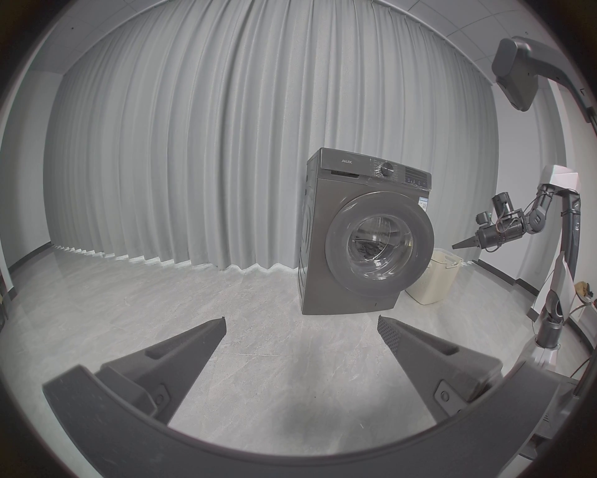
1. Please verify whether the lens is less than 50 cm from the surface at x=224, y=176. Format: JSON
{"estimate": false}
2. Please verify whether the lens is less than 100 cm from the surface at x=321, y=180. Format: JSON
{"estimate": true}
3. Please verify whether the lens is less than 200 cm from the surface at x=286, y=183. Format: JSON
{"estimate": true}
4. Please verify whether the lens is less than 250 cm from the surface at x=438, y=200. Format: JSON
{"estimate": true}
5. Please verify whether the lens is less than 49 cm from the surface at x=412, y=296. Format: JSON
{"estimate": false}
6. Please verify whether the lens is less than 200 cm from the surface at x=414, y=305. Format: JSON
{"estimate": true}
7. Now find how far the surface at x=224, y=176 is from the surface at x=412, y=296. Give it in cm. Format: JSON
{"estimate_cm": 162.4}
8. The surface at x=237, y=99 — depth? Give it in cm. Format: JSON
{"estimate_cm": 83.5}
